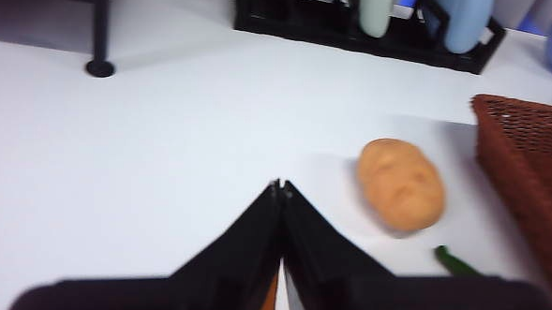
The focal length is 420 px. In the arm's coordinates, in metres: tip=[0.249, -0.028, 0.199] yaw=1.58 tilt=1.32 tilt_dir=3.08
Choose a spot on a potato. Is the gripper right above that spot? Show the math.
Potato: at (401, 184)
Going straight down, the gripper lands: below the image
Error right in the image ≈ 0.131 m
Error up in the image ≈ 0.151 m
Image right, in the arm's axes = (cos(yaw), sin(yaw)) = (cos(1.58), sin(1.58)) = (-0.009, 1.000)
Image up, in the arm's axes = (-sin(yaw), cos(yaw)) = (-1.000, -0.009)
Move = error right · image right + error up · image up = 0.131 · (-0.009, 1.000) + 0.151 · (-1.000, -0.009) = (-0.152, 0.130) m
Goal = tip + move = (0.249, -0.028) + (-0.152, 0.130) = (0.097, 0.102) m
Length of the move = √((-0.152)² + 0.130²) = 0.200 m
Lined up (within 0.02 m)? 0.200 ≥ 0.02, so no
